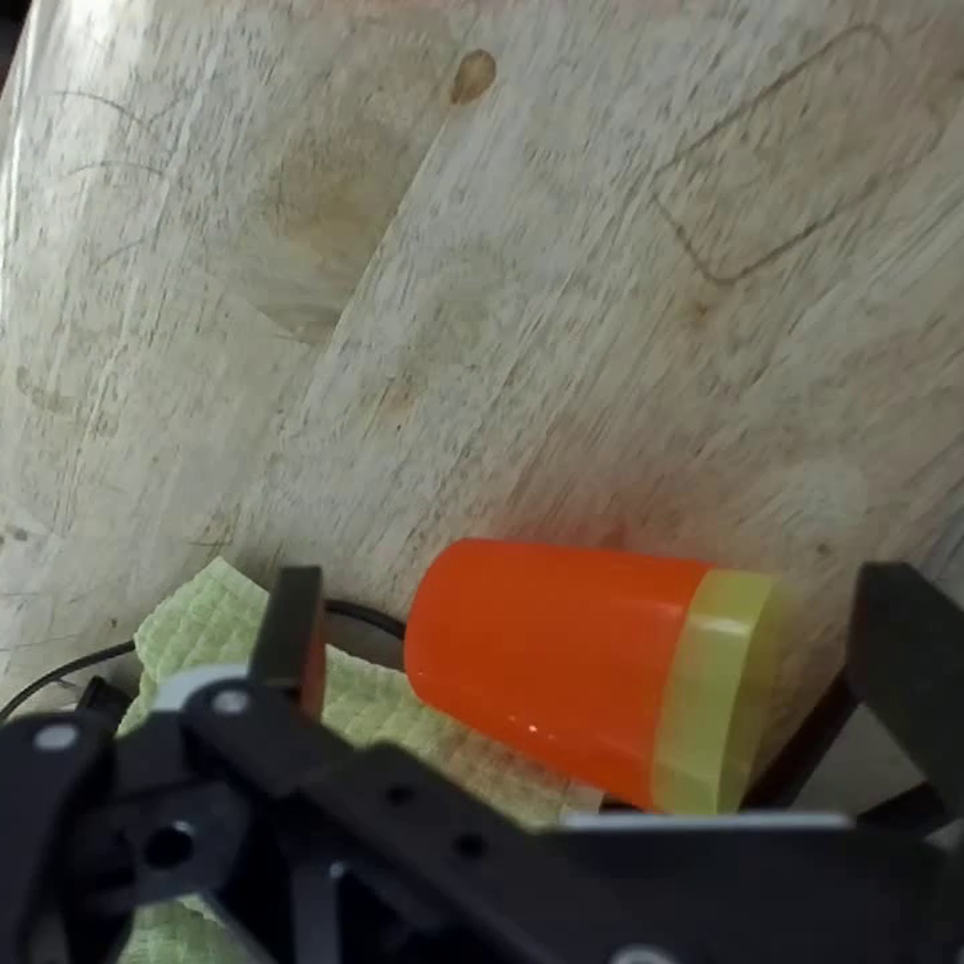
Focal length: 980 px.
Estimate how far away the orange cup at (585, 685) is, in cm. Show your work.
Physical span ≈ 6.5 cm
Endpoints: (573, 777), (603, 550)
Span in pixels = √((603 - 573)² + (777 - 550)²) = 229 px
Depth = focal length × physical span / span in pixels = 980 × 6.5 / 229 = 27.8 cm
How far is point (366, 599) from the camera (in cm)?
37.0
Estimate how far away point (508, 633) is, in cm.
28.5
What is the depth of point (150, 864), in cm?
11.4
